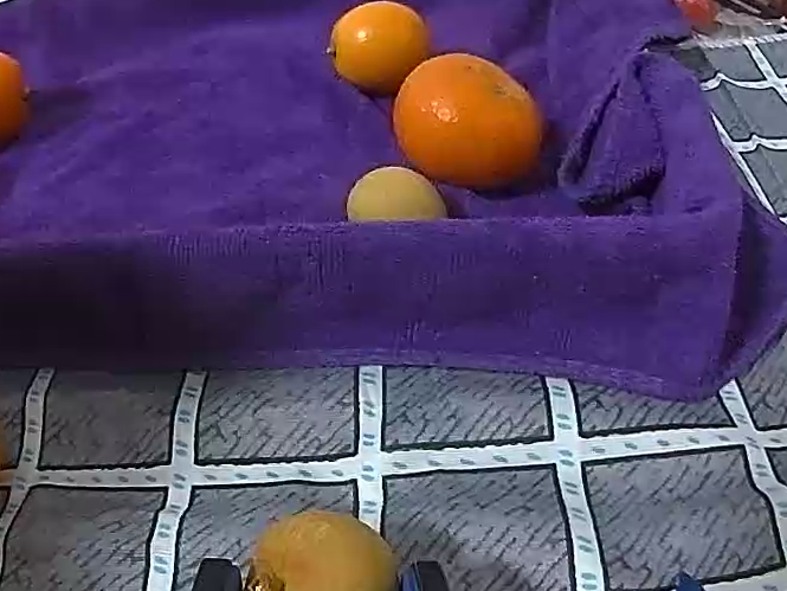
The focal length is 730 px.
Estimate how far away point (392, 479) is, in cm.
15.1
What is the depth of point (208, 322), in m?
0.165
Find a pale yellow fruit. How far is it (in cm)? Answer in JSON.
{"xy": [395, 192], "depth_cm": 17.5}
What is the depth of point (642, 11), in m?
0.206
